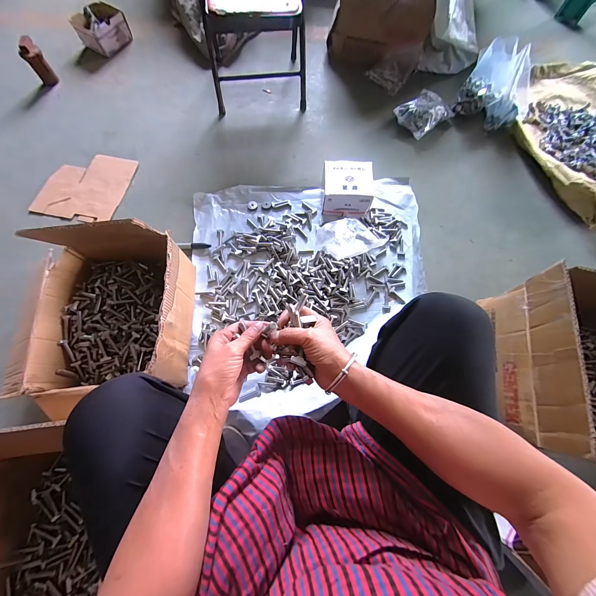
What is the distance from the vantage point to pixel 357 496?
309mm

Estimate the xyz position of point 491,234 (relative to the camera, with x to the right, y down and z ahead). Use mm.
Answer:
(613, -202, 836)

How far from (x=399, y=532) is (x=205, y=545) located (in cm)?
21.9

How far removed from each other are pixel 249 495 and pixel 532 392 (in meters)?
0.549

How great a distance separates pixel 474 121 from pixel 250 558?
4.493ft

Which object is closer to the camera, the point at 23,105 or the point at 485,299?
the point at 485,299

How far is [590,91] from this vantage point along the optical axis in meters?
1.002

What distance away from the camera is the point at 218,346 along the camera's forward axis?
325 mm

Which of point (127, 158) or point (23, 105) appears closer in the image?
point (127, 158)

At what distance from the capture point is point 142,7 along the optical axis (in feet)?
3.965

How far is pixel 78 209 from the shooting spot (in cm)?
84.2

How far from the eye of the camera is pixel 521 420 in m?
0.518

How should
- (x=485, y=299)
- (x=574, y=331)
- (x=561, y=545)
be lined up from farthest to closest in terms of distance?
(x=485, y=299) → (x=574, y=331) → (x=561, y=545)

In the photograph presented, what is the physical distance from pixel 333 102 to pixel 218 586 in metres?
1.310

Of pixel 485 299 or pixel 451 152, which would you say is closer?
pixel 485 299

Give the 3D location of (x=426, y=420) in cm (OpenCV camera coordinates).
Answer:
(13.4, 12.8, 27.7)

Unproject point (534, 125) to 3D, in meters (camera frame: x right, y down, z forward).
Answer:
(0.867, -0.633, 0.970)

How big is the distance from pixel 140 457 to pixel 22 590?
530 millimetres

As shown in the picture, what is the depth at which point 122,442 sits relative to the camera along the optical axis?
283mm

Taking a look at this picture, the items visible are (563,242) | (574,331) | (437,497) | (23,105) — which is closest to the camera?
(437,497)

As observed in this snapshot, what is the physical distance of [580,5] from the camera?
1.128 meters

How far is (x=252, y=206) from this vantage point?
840 mm

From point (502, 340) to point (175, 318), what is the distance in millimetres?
745
